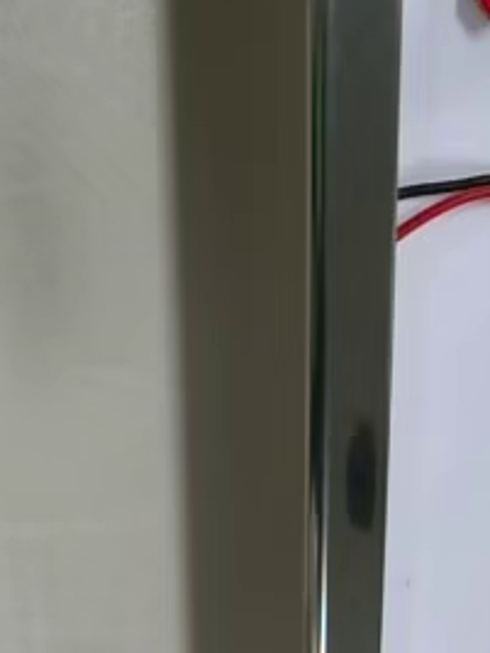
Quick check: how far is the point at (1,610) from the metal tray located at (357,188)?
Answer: approximately 8.5 centimetres
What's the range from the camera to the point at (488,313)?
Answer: approximately 17.7 centimetres
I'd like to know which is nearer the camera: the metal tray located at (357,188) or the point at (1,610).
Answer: the metal tray located at (357,188)
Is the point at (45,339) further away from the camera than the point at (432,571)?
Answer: nope
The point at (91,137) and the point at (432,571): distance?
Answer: approximately 10.5 centimetres
